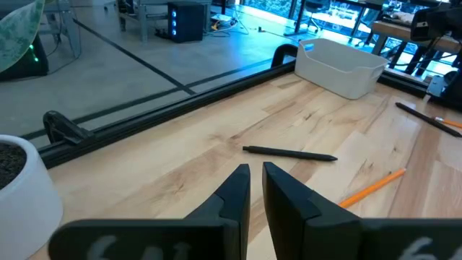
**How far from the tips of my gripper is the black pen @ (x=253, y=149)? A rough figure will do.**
Looks like 24 cm.

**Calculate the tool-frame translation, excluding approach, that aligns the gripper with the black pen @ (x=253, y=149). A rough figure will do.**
Move the gripper 2 cm to the right and 9 cm down.

